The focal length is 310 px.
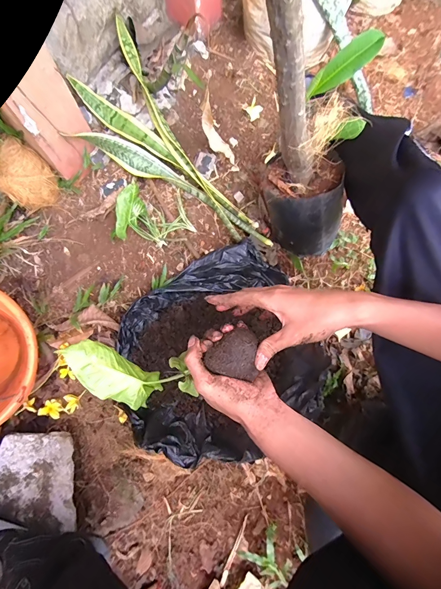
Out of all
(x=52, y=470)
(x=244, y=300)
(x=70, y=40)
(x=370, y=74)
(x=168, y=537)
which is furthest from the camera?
(x=370, y=74)

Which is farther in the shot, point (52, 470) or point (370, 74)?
point (370, 74)

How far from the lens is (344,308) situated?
321 millimetres

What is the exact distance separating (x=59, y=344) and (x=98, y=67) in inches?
24.08

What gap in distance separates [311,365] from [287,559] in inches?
13.26

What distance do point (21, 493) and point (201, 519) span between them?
308 millimetres

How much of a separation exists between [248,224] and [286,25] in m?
0.37

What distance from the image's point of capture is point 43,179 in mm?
610

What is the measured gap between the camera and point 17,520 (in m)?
0.47

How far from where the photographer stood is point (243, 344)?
35.2 cm

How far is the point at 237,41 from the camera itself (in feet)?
2.62

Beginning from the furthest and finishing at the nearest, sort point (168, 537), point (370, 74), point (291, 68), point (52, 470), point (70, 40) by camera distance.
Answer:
point (370, 74) → point (70, 40) → point (168, 537) → point (52, 470) → point (291, 68)

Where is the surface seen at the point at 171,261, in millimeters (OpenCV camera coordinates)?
(-109, -72, 684)

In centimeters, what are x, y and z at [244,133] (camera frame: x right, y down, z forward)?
(5.8, -38.8, 74.4)

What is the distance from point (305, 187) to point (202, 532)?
0.67 meters

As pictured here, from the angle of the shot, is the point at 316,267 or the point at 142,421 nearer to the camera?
the point at 142,421

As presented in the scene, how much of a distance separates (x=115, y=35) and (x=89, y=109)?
17.4 centimetres

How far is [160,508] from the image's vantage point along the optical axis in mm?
574

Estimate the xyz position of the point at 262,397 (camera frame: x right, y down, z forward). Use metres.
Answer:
(0.048, 0.118, 0.356)

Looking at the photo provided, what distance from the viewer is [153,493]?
581 millimetres

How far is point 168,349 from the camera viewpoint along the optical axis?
607 mm

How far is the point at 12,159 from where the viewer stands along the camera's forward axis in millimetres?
569

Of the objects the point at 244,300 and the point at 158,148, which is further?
the point at 158,148
